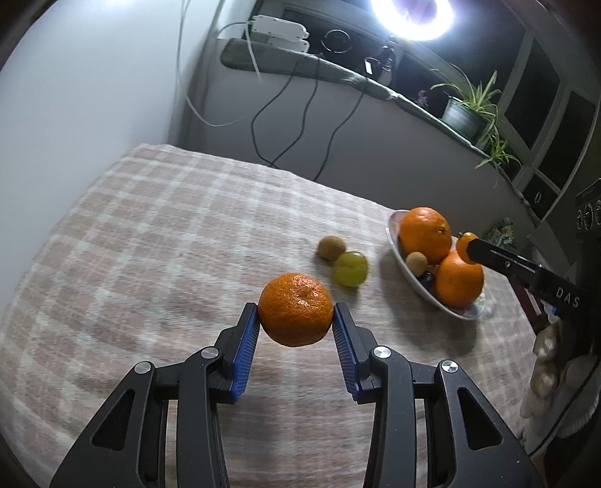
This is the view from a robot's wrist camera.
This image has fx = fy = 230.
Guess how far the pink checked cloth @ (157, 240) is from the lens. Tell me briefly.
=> It's roughly 178 millimetres from the lens.
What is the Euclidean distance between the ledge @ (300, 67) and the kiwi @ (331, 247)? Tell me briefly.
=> Around 453 millimetres.
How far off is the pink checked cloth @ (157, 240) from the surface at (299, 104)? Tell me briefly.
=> 459 millimetres or so.
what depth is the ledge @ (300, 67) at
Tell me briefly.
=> Maybe 407 millimetres.
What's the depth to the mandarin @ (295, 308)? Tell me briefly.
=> It's about 104 millimetres away.
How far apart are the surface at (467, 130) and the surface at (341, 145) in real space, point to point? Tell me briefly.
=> Looks like 454 millimetres.
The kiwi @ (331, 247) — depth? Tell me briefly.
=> I'd estimate 220 millimetres.
